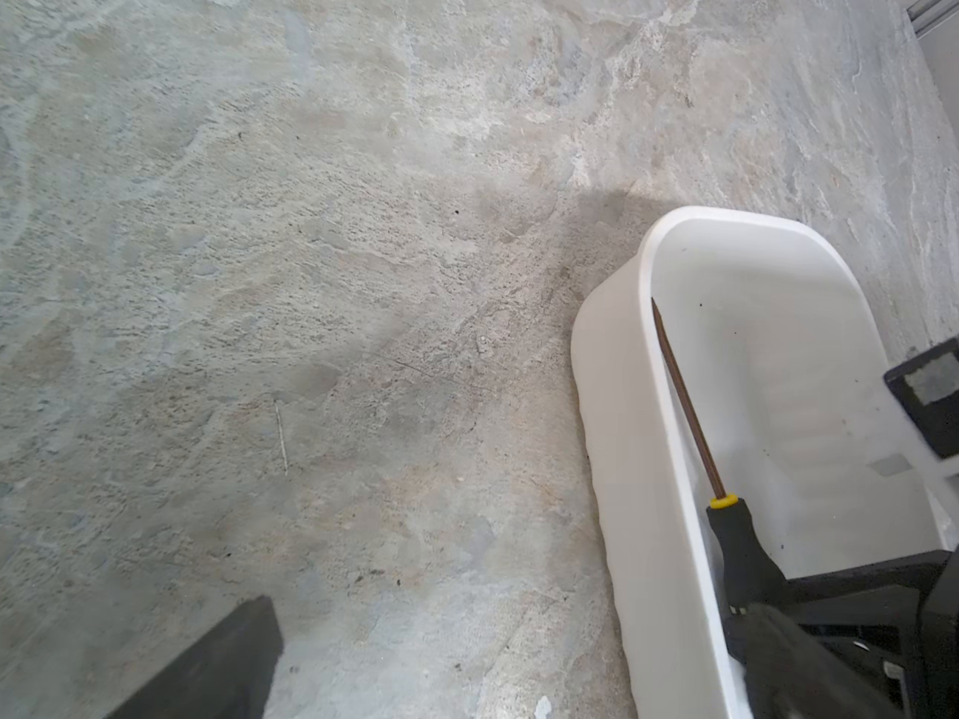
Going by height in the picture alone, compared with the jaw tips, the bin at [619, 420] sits higher.
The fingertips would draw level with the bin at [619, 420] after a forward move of 98mm.
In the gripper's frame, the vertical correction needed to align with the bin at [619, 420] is 37mm down.
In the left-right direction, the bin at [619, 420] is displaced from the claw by 38mm to the right.
